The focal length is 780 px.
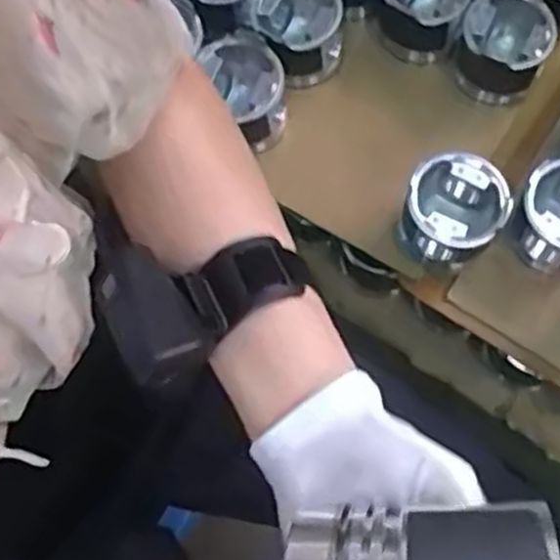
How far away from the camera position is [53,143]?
0.311m

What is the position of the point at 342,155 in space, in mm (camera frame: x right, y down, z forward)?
(80, -158, 990)

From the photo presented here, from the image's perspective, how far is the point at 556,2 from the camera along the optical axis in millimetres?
833

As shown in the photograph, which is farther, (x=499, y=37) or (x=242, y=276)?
(x=499, y=37)

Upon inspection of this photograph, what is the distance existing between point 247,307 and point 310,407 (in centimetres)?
5.4

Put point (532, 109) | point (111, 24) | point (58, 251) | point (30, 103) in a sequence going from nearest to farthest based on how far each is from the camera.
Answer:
point (58, 251), point (30, 103), point (111, 24), point (532, 109)

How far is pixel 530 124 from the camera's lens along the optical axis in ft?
2.974

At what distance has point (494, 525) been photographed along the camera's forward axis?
27.9 centimetres

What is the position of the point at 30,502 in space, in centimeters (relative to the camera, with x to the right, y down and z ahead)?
(-15.2, 13.7, 50.6)

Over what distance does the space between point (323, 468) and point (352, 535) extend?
1.89 inches

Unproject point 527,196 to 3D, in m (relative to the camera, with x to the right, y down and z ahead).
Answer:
(0.243, -0.082, 0.745)

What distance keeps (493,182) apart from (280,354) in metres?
0.476

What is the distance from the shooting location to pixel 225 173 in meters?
0.397

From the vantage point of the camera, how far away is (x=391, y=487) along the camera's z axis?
1.055ft

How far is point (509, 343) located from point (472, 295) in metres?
0.065

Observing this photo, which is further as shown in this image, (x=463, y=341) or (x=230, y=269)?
(x=463, y=341)

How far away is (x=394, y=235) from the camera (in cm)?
82.6

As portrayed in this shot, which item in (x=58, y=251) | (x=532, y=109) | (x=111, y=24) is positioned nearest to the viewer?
(x=58, y=251)

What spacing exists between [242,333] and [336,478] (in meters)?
0.079

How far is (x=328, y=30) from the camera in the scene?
32.51 inches

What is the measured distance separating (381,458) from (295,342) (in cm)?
6.6

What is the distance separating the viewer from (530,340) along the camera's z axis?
31.94 inches
